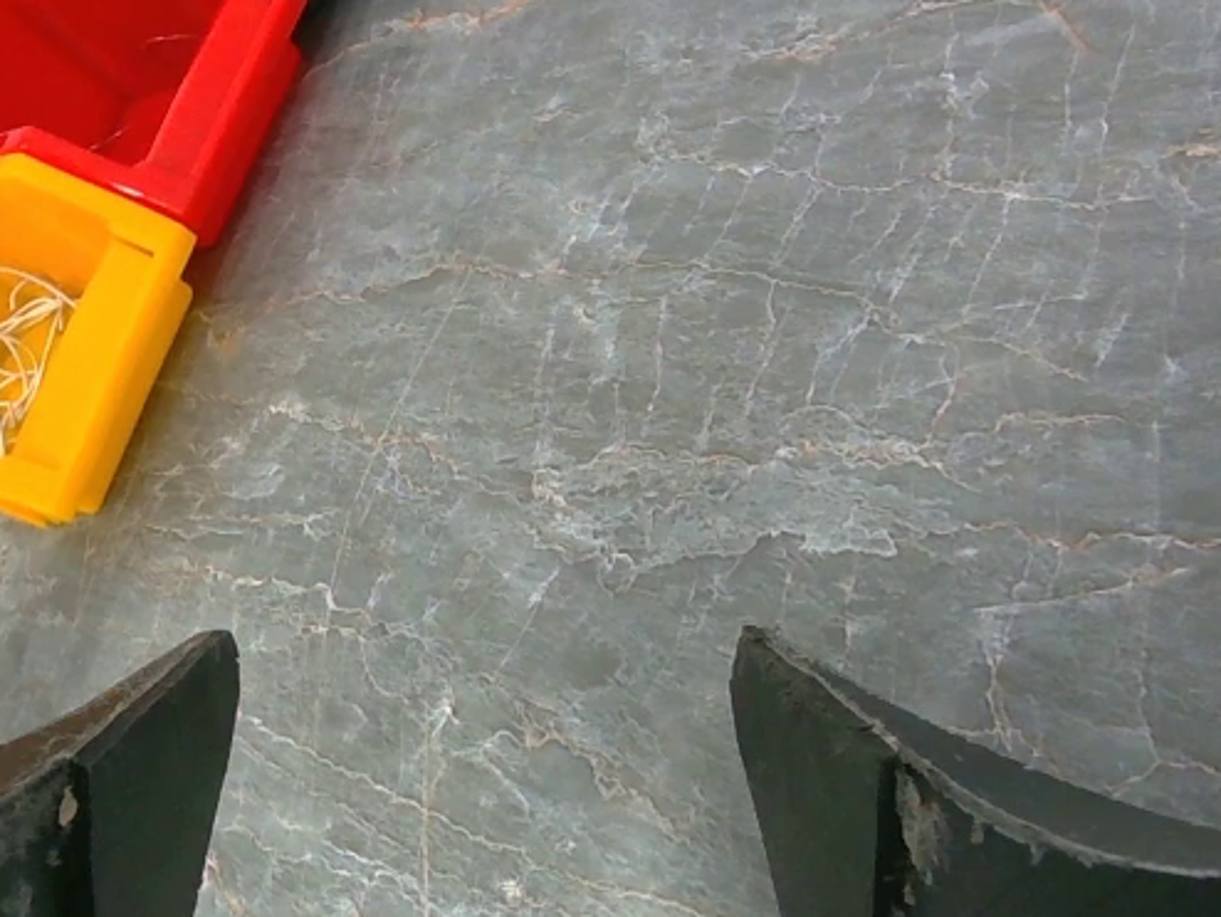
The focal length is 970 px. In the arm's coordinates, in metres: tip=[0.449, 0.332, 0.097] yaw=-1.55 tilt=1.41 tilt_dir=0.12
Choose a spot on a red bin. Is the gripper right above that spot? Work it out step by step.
Red bin: pixel (134, 67)
Spot straight below the gripper: (673, 776)
Gap right in the picture ≈ -0.228 m
Gap up in the picture ≈ 0.373 m
Picture right, in the arm's axes = (cos(yaw), sin(yaw)) = (cos(-1.55), sin(-1.55)) = (0.021, -1.000)
Picture up, in the arm's axes = (-sin(yaw), cos(yaw)) = (1.000, 0.021)
Move = gap right * picture right + gap up * picture up = -0.228 * (0.021, -1.000) + 0.373 * (1.000, 0.021) = (0.368, 0.236) m
Target = tip + move = (0.449, 0.332) + (0.368, 0.236) = (0.817, 0.568) m
Length of the move = sqrt(0.368^2 + 0.236^2) = 0.437 m
Lined up (within 0.02 m)? 0.437 >= 0.02, so no
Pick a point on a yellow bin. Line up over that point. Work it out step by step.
Yellow bin: pixel (13, 211)
Spot straight below the gripper: (673, 776)
Gap right in the picture ≈ -0.221 m
Gap up in the picture ≈ 0.237 m
Picture right, in the arm's axes = (cos(yaw), sin(yaw)) = (cos(-1.55), sin(-1.55)) = (0.021, -1.000)
Picture up, in the arm's axes = (-sin(yaw), cos(yaw)) = (1.000, 0.021)
Move = gap right * picture right + gap up * picture up = -0.221 * (0.021, -1.000) + 0.237 * (1.000, 0.021) = (0.232, 0.226) m
Target = tip + move = (0.449, 0.332) + (0.232, 0.226) = (0.681, 0.558) m
Length of the move = sqrt(0.232^2 + 0.226^2) = 0.324 m
Lined up before the move (within 0.02 m)? 0.324 >= 0.02, so no
